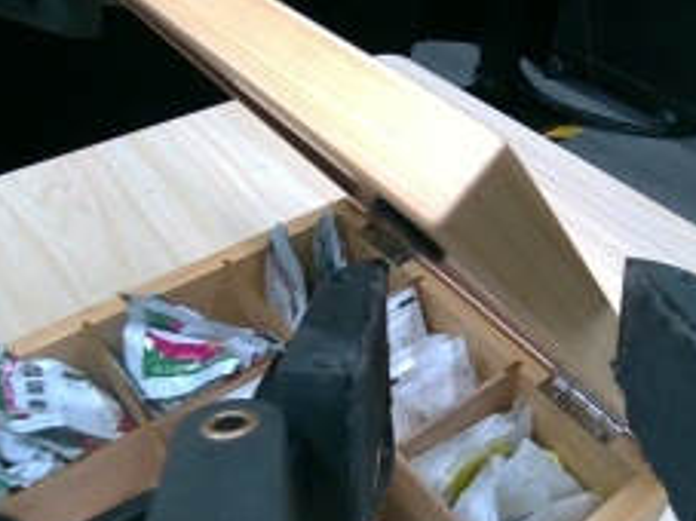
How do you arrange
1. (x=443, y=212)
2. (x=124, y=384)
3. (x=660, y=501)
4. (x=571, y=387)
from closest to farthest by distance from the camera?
(x=443, y=212), (x=660, y=501), (x=571, y=387), (x=124, y=384)

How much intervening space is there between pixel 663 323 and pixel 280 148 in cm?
50.7

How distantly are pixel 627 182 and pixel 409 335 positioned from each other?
4.616 feet

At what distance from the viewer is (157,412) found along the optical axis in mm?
310

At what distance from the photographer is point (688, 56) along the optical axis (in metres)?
1.536

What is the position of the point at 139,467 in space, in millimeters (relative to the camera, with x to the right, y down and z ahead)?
(-83, 84, 285)

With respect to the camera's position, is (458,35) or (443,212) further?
(458,35)

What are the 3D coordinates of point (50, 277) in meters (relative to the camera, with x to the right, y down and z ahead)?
(-0.188, 0.011, 0.461)

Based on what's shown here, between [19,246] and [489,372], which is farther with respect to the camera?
[19,246]

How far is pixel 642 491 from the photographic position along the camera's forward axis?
0.773 ft

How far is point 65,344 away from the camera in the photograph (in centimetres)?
31.9

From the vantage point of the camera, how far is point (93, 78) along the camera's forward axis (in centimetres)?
103.3

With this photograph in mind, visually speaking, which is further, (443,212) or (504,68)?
(504,68)

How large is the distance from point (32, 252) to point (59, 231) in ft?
0.080

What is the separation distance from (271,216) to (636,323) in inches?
16.74

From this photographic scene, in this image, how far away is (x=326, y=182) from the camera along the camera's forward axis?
52.6 centimetres

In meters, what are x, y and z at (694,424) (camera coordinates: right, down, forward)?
(0.039, 0.018, 0.070)

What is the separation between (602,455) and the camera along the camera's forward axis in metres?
0.256

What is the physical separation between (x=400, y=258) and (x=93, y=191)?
0.288 meters

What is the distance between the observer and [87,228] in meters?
0.498

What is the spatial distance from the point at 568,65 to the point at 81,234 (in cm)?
159.4

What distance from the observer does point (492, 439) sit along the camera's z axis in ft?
0.906

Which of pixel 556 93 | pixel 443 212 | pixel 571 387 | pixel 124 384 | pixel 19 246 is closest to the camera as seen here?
pixel 443 212
